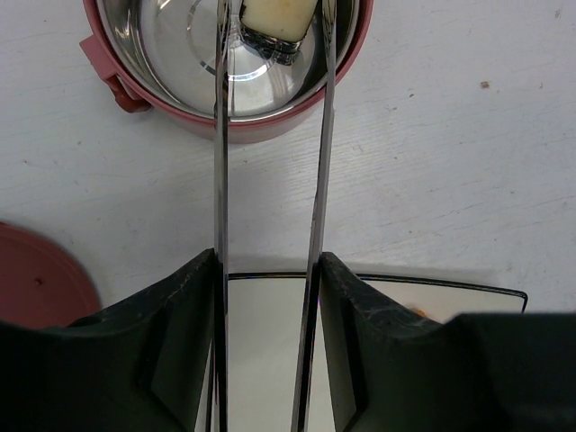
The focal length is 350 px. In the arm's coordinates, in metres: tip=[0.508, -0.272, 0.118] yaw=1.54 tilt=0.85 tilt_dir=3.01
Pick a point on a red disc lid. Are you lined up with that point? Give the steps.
Red disc lid: at (47, 292)
Spot straight below the gripper: (258, 236)
Error right in the image ≈ -0.143 m
Error up in the image ≈ -0.036 m
Image right, in the arm's axes = (cos(yaw), sin(yaw)) = (cos(1.54), sin(1.54)) = (0.031, 1.000)
Image up, in the arm's axes = (-sin(yaw), cos(yaw)) = (-1.000, 0.031)
Move = error right · image right + error up · image up = -0.143 · (0.031, 1.000) + (-0.036) · (-1.000, 0.031) = (0.032, -0.144) m
New position = tip + move = (0.508, -0.272) + (0.032, -0.144) = (0.540, -0.416) m
Distance to move = √(0.032² + (-0.144)²) = 0.148 m
Lined up (within 0.02 m)? 0.148 ≥ 0.02, so no
